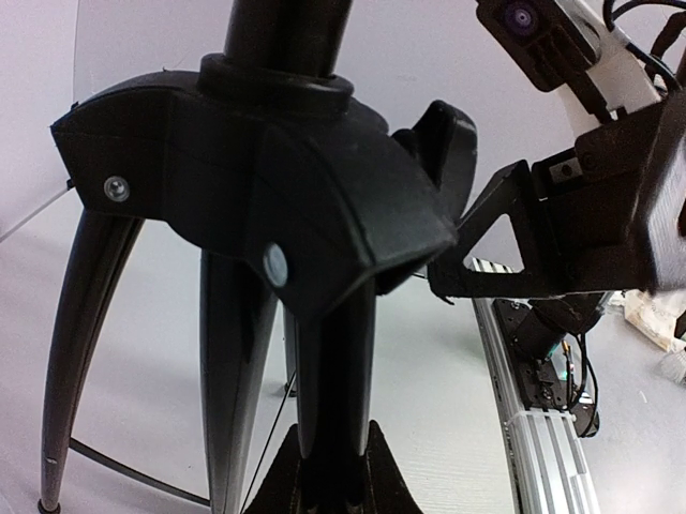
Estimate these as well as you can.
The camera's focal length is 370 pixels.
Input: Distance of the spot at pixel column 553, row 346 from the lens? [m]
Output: 0.410
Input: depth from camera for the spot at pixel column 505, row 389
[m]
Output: 0.401
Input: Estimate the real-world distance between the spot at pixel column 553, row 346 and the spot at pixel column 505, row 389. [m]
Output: 0.089
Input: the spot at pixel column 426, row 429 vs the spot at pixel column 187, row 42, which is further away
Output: spot at pixel column 187, row 42
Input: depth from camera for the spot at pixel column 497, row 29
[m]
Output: 0.125
